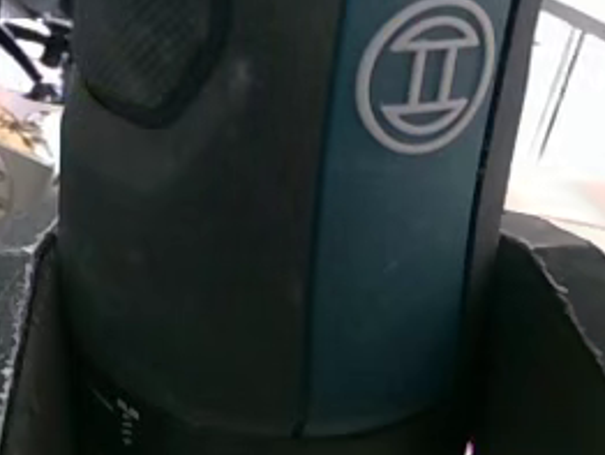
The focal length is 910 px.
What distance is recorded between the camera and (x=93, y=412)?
0.260 ft

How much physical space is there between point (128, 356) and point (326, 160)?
25mm

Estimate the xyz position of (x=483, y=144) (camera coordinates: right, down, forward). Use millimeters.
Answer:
(13, -6, 68)

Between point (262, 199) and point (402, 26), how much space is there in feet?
0.050

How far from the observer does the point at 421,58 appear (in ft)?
0.201

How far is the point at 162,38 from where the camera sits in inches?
2.38

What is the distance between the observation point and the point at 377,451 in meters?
0.077

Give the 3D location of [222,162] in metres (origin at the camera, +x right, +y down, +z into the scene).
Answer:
(-0.005, -0.004, 0.063)

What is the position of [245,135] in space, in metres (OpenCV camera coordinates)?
(-0.004, -0.006, 0.061)

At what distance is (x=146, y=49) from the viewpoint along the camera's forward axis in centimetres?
6.1

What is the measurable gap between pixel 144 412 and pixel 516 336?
3.2cm

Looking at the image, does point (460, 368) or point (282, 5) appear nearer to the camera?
point (282, 5)

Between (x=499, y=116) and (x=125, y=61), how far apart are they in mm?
28

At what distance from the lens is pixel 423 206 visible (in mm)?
67

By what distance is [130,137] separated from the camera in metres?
0.065

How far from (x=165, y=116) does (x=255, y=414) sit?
25 mm

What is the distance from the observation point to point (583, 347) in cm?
7.0

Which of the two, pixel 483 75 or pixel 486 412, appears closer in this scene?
pixel 483 75

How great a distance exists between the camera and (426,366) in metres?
0.076

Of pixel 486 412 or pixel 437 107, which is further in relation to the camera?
pixel 486 412
